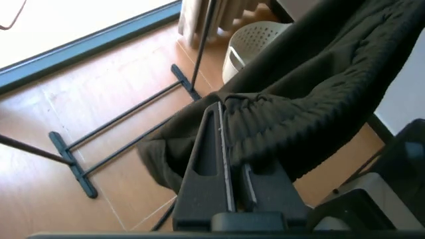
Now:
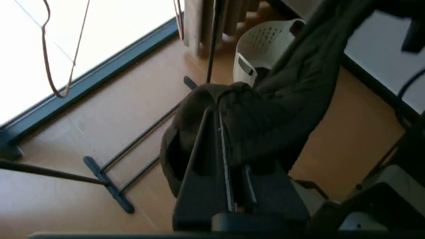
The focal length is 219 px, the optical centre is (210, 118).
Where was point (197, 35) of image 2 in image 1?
[193, 25]
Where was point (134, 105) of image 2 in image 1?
[114, 86]
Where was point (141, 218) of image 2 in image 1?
[103, 205]
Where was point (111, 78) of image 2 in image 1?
[94, 53]
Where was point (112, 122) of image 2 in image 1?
[88, 99]
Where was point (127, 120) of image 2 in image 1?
[104, 100]
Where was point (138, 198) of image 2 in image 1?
[104, 182]
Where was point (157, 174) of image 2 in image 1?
[130, 160]
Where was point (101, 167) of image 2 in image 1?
[67, 145]
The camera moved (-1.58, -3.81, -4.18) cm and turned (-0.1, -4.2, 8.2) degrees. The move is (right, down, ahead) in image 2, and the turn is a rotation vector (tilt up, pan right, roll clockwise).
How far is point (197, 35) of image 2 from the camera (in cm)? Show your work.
Same point in image 1: (193, 25)
Lens distortion: small
Corrected for the turn = (193, 25) rotated by (0.1, 4.2, -8.2) degrees = (196, 27)
Disparity in y = 27 - 35 = -8 px, too small to triangulate
Depth ~ 127.9 cm
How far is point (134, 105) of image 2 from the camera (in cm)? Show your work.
Same point in image 1: (114, 86)
Lens distortion: small
Corrected for the turn = (114, 86) rotated by (0.1, 4.2, -8.2) degrees = (129, 99)
Disparity in y = 99 - 105 = -6 px, too small to triangulate
Depth ~ 134.5 cm
